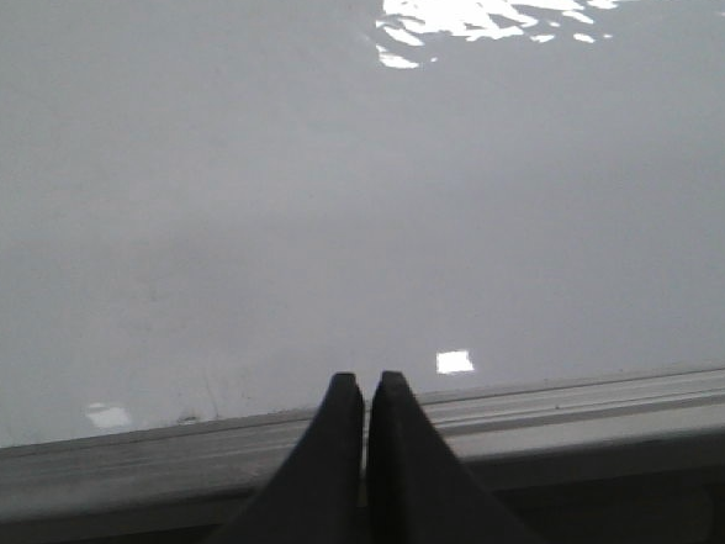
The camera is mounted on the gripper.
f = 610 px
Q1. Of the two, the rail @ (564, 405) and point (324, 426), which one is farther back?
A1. the rail @ (564, 405)

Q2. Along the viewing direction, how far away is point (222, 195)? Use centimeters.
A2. 17.1 cm

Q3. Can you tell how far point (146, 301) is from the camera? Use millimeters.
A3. 171 mm

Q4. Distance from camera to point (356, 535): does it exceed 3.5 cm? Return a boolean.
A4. true

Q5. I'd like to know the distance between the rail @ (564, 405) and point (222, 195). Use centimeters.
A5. 11.0 cm

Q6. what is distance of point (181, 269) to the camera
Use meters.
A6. 0.171 m

